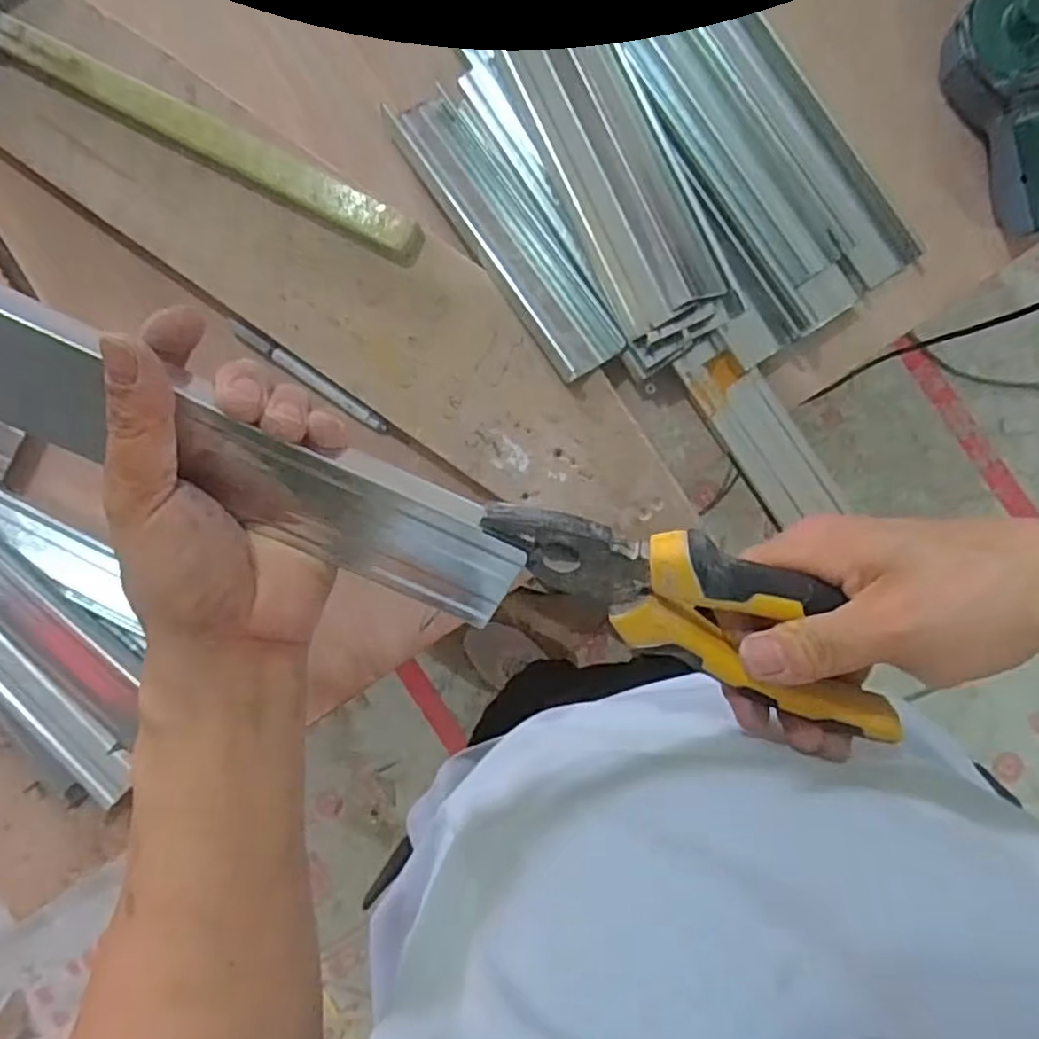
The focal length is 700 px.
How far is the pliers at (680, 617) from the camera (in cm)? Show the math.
Edge pixels: (483, 527), (887, 701)
Actual size across the view ≈ 17.4 cm
Apparent size = √((887 - 483)² + (701 - 527)²) = 440 px
Depth = focal length · actual size / apparent size = 700 · 17.4 / 440 = 27.7 cm
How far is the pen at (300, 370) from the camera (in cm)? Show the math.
Edge pixels: (230, 323), (388, 432)
Actual size across the view ≈ 14.4 cm
Apparent size = √((388 - 230)² + (432 - 323)²) = 192 px
Depth = focal length · actual size / apparent size = 700 · 14.4 / 192 = 52.5 cm
